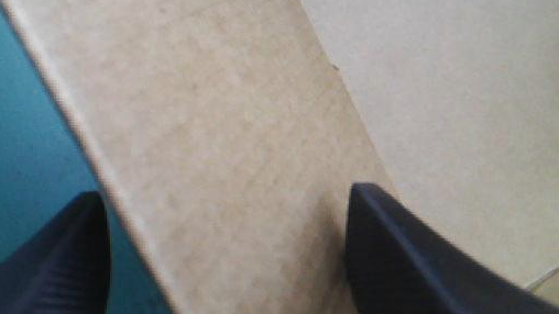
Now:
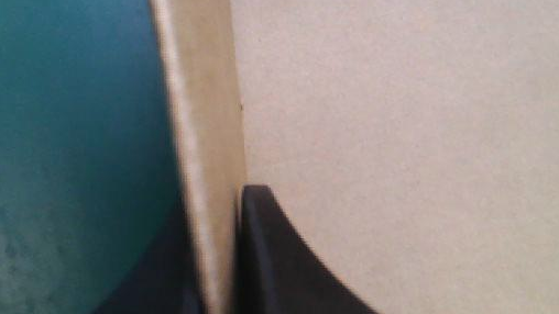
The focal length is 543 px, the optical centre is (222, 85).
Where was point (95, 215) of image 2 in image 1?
[36, 195]
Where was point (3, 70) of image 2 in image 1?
out of view
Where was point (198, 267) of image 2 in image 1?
on the gripper
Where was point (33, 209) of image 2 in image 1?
out of view
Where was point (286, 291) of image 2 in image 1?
on the gripper
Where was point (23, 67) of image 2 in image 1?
out of view
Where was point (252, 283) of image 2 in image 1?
on the gripper
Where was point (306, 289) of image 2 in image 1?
on the gripper
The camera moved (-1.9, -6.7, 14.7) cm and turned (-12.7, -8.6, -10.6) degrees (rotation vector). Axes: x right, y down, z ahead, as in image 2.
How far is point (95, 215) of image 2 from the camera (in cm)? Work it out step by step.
In image 1: (36, 195)
Lens distortion: small
With the camera's turn undone = (36, 195) rotated by (12.7, 8.6, 10.6) degrees = (120, 45)
Parallax in y = 45 - 215 = -170 px
Pixels from centre = 45 - 85 = -40 px
Depth = (focal length · move down - pixels from centre · move ahead) / parallax = (543 · (-6.7) - (-40) · 14.7) / (-170) = (-3638.1 - (-588)) / (-170) = -3050.1 / (-170) = 17.9 cm
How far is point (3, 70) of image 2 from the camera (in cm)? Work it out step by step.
In image 1: out of view, so can't triangulate
Depth ≈ 18.0 cm
